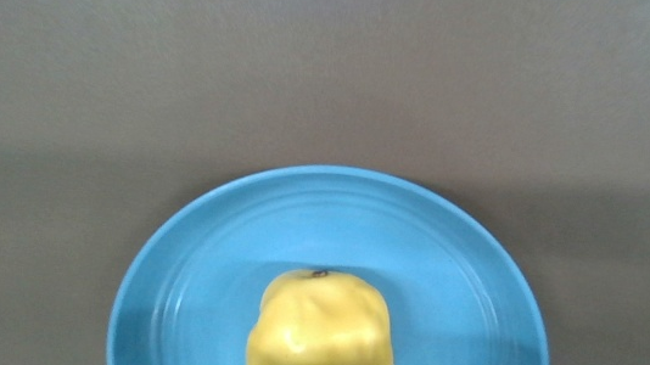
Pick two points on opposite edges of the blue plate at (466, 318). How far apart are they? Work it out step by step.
Physical size ~ 19.0 cm
Edge pixels: (108, 337), (544, 337)
Apparent size = 544 - 108 = 436 px
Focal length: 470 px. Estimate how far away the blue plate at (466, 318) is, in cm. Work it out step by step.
Distance from the camera = focal length * physical size / apparent size = 470 * 19.0 / 436 = 20.5 cm
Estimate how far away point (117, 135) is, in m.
0.206
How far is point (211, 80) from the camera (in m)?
0.199
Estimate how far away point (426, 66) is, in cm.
19.5
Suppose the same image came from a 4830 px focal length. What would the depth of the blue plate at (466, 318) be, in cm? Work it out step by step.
Distance from the camera = focal length * physical size / apparent size = 4830 * 19.0 / 436 = 210.5 cm
